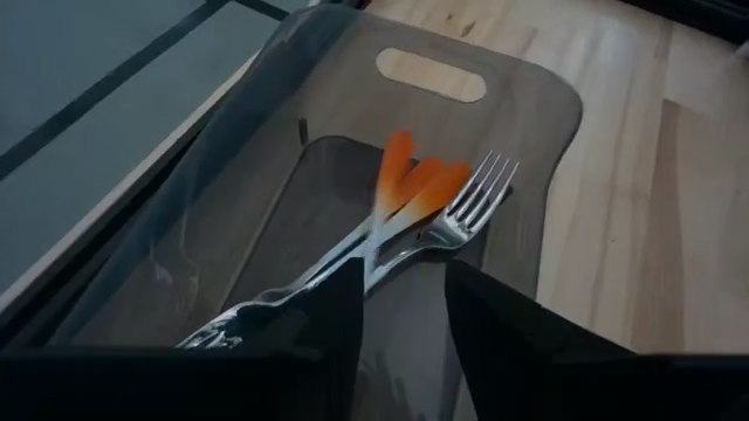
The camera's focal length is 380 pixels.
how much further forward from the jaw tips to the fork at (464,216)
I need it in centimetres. 9.4 centimetres.
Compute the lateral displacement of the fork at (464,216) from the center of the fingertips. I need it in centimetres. 3.6 centimetres to the right.
